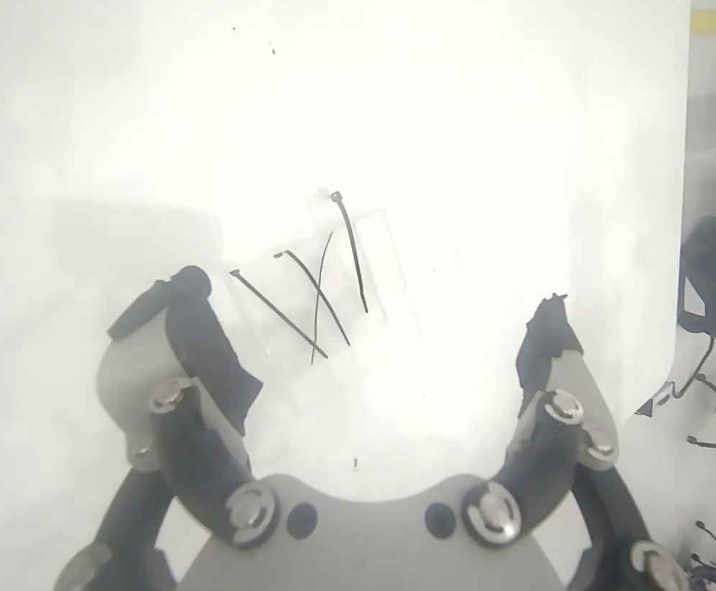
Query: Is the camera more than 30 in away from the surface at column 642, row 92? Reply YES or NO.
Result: NO.
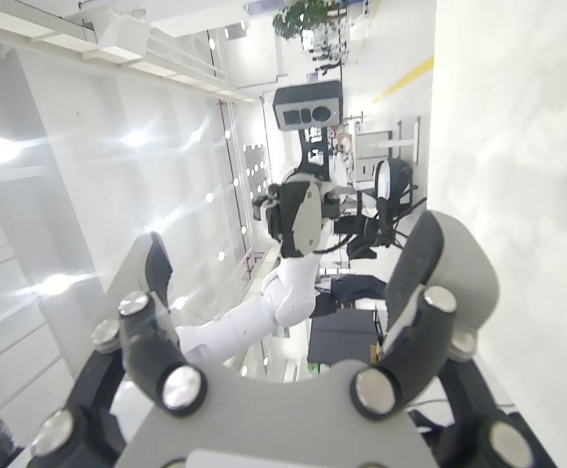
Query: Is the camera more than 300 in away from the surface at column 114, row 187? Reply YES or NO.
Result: NO.
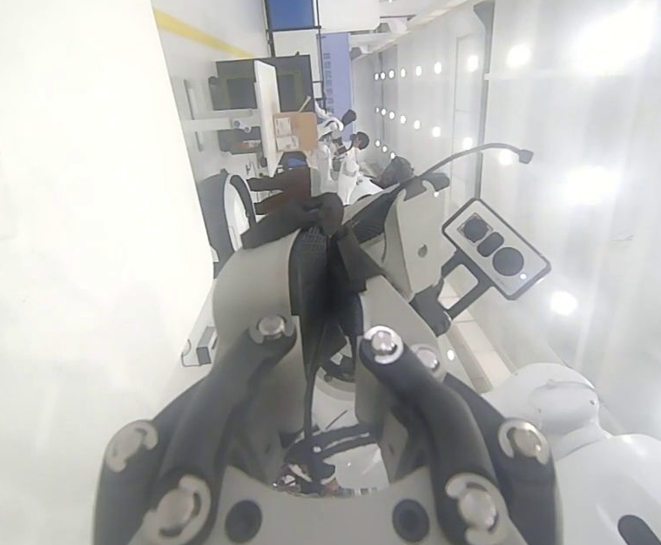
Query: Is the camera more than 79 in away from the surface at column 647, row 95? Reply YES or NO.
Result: YES.
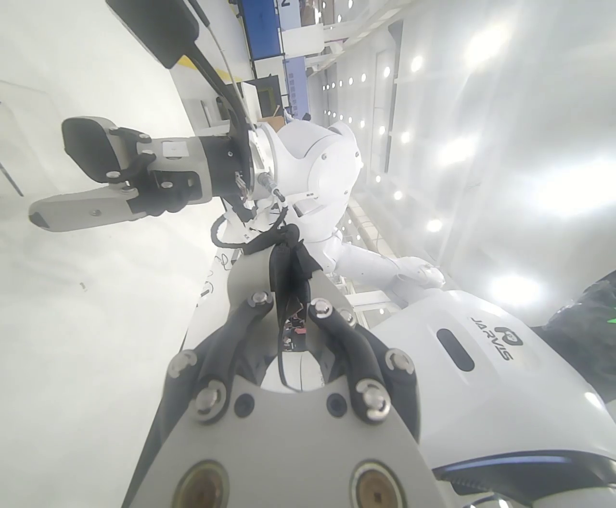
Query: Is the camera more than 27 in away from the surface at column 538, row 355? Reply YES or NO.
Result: NO.
